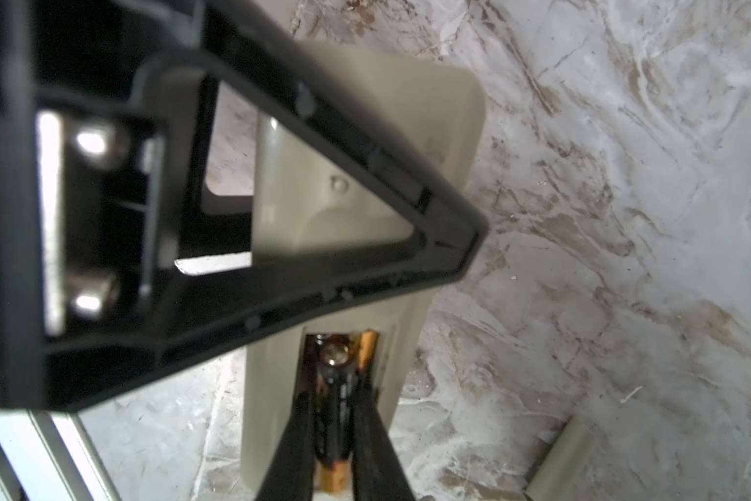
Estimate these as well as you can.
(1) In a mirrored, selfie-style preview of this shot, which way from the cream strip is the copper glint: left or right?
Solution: right
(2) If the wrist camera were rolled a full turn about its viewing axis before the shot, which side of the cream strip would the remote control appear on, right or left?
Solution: left
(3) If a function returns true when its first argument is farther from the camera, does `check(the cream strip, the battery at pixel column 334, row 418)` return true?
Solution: yes
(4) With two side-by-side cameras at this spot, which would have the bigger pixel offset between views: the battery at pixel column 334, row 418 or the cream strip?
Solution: the battery
